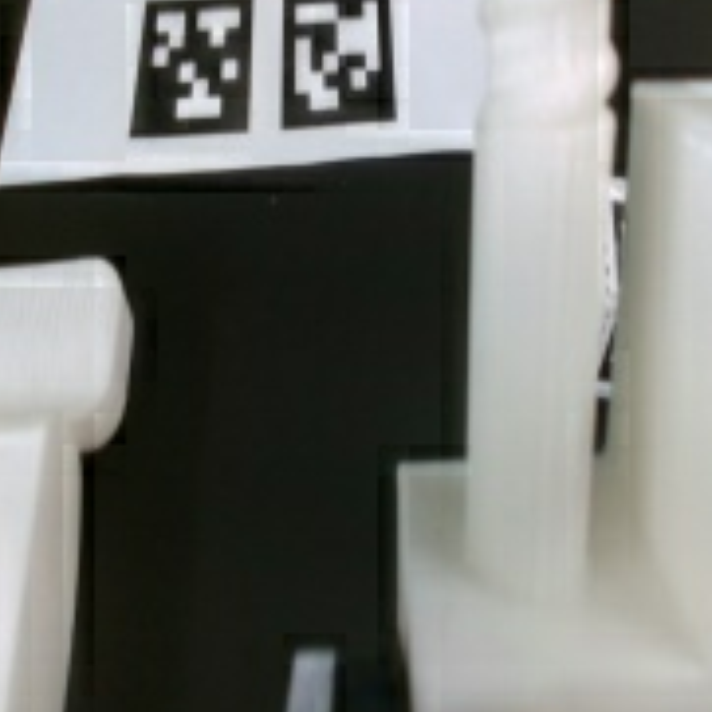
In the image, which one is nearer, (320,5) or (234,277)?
(234,277)

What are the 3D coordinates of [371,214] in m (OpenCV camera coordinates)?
(0.006, -0.031, 0.241)

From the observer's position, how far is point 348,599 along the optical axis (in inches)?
7.55

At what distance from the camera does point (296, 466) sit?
8.18 inches

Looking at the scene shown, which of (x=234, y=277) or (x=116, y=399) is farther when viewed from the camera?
(x=234, y=277)

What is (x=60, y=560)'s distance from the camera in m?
0.188

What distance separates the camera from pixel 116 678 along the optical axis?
18.8cm

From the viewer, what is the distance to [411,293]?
0.228 metres

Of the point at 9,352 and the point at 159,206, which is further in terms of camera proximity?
the point at 159,206

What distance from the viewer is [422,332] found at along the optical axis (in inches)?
8.75

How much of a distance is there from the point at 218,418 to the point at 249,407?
0.011 metres

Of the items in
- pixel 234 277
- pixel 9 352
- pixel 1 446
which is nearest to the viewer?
pixel 1 446

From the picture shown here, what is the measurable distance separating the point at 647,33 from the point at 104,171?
0.755ft

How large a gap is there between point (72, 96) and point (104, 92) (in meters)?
0.013

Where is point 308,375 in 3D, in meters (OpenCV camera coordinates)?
(-0.017, 0.004, 0.219)

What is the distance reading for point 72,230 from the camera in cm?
24.4

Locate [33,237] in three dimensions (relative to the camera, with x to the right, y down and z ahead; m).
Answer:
(-0.123, -0.025, 0.244)

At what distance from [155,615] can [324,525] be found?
0.176 ft

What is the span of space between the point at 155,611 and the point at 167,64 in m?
0.140

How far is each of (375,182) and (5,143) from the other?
5.95 inches

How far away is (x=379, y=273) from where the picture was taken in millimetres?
232

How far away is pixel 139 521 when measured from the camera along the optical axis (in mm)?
204

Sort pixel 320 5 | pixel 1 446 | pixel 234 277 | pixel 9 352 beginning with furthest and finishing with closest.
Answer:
pixel 320 5, pixel 234 277, pixel 9 352, pixel 1 446
